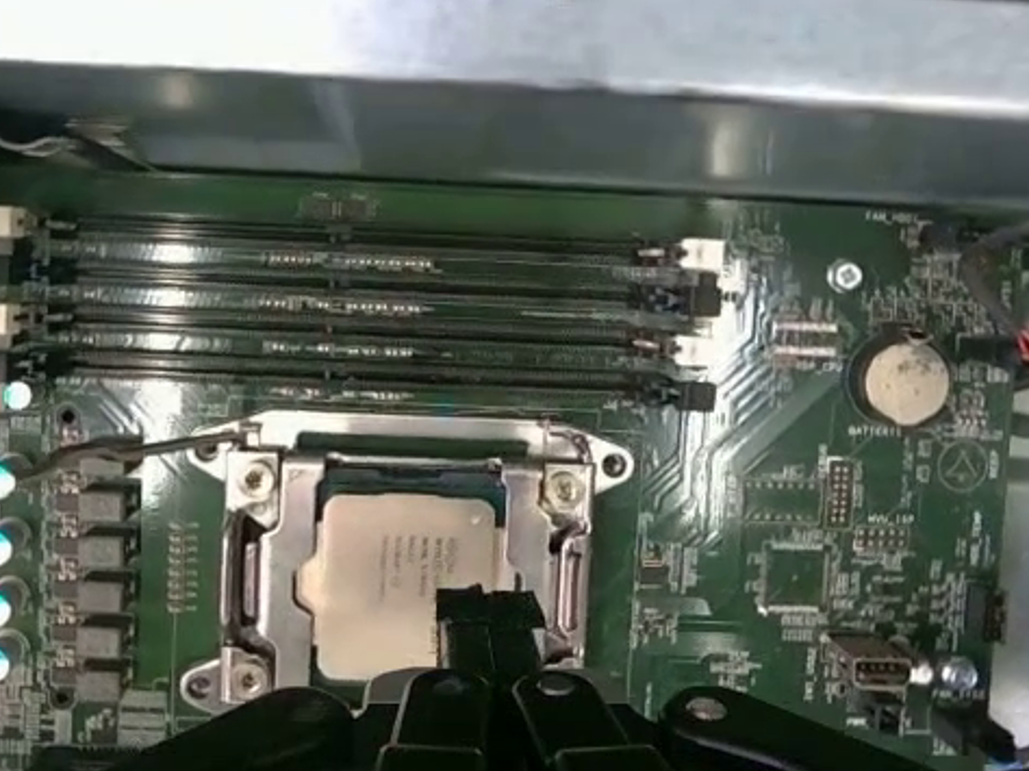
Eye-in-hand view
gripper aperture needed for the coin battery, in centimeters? 2.3 cm.
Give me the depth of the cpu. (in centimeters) 19.4 cm.
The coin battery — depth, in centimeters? 19.9 cm.
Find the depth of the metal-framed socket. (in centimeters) 19.8 cm.
